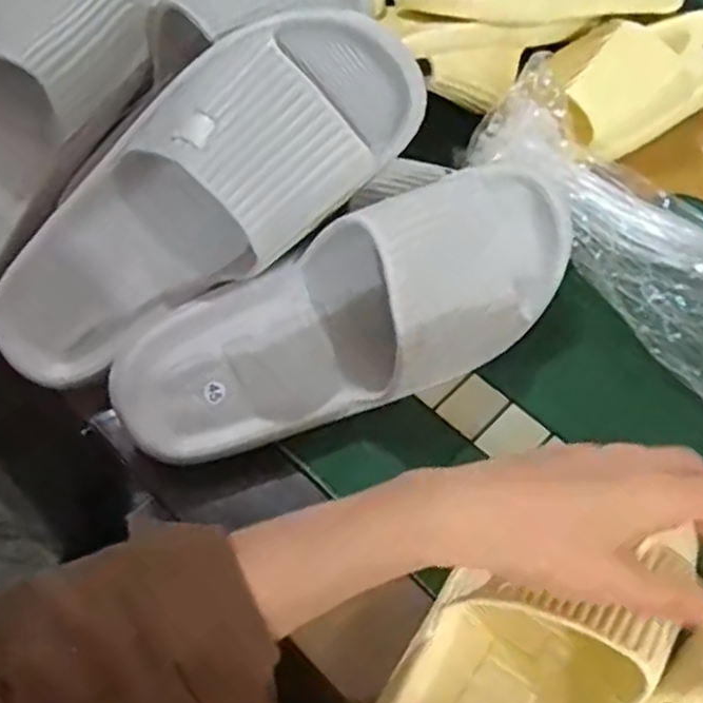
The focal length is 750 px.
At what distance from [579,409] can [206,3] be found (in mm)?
361

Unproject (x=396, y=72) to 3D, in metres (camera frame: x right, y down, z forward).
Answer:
(0.026, -0.160, 0.434)

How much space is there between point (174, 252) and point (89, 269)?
0.170 feet

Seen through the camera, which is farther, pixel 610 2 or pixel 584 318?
pixel 610 2

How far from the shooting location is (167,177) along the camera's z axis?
1.412 ft

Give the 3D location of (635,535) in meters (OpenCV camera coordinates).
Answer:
(0.116, 0.075, 0.311)

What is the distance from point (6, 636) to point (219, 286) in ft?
0.725

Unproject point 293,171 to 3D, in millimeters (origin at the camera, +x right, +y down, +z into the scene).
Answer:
(-32, -99, 416)

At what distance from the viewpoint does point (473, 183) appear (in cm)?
44.4

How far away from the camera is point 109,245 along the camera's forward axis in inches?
17.52

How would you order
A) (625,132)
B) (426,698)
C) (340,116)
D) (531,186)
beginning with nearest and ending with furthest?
(426,698) < (340,116) < (531,186) < (625,132)

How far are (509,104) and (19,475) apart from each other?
51.6cm

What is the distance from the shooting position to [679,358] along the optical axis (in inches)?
19.01

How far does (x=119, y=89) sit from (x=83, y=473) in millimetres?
376

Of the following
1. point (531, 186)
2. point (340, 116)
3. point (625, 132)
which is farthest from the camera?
point (625, 132)

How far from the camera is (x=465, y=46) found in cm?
54.9

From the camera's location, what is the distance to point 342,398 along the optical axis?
44.2 centimetres

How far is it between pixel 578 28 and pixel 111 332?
43.9 cm

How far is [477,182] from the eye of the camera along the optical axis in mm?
447

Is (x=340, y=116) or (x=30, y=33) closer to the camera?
(x=340, y=116)

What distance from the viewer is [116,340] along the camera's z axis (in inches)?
18.26

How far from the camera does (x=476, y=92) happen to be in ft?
1.870

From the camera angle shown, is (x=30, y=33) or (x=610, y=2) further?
(x=610, y=2)
